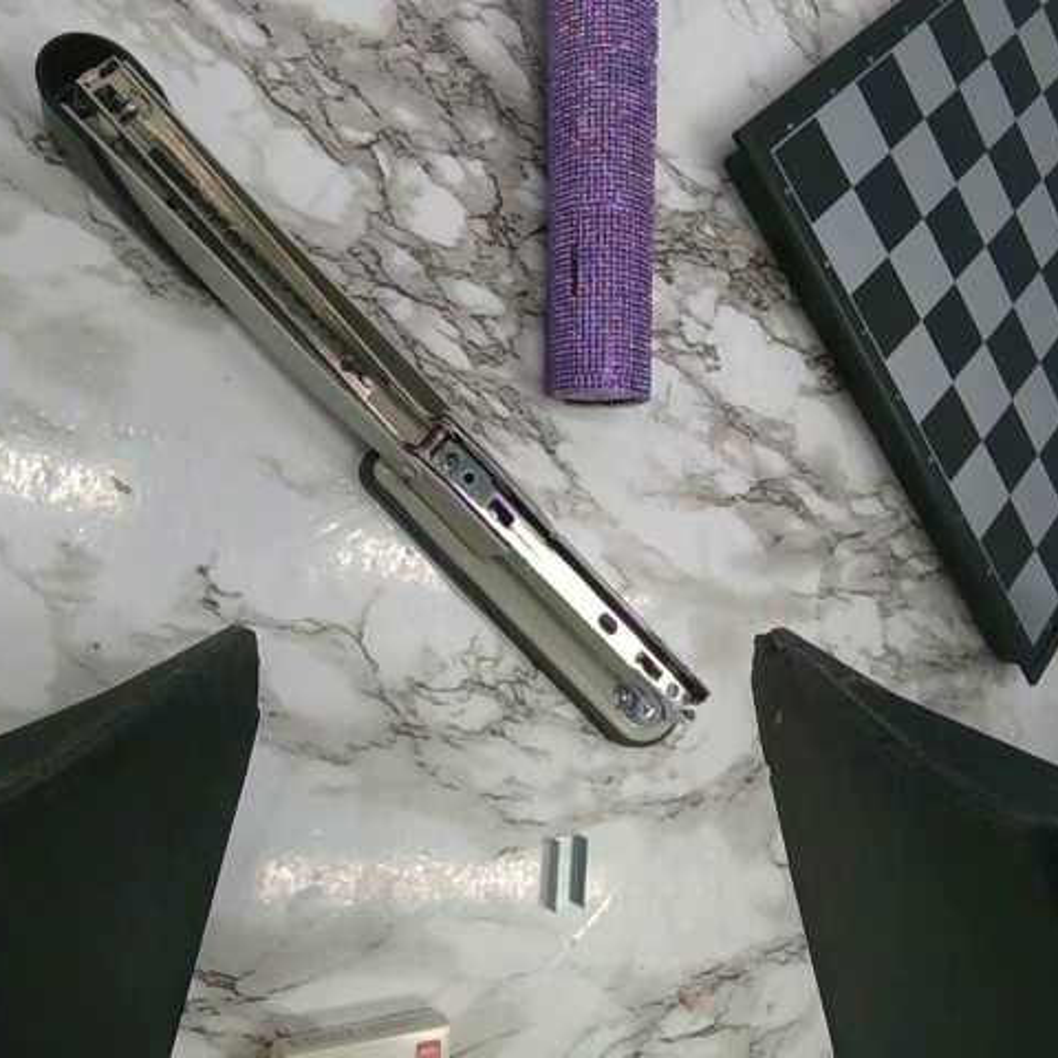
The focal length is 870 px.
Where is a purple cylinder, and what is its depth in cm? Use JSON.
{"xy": [605, 42], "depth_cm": 29.9}
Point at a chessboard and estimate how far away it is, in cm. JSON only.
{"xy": [951, 188], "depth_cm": 42.4}
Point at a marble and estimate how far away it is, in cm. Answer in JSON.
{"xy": [84, 479], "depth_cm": 24.3}
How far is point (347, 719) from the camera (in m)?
0.280
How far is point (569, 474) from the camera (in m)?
0.328
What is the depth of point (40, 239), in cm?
23.9
